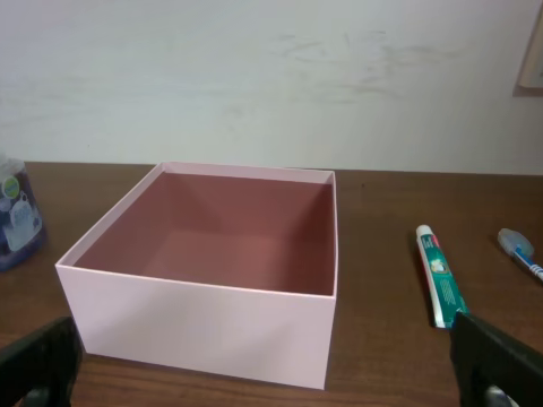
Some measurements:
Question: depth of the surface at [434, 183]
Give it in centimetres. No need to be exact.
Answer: 59 centimetres

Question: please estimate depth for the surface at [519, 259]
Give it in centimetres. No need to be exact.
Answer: 40 centimetres

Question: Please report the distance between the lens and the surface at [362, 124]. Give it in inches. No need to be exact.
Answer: 23 inches

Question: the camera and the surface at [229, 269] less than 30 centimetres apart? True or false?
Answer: False

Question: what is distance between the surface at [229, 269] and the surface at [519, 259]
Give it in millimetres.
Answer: 311 millimetres

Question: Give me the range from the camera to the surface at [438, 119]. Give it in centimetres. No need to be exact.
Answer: 58 centimetres

